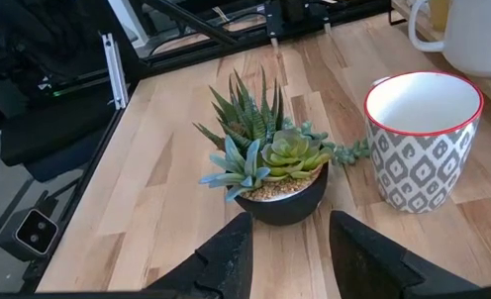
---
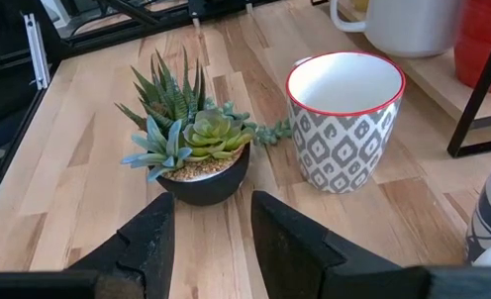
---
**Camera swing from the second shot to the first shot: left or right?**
left

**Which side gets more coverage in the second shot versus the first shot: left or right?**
right

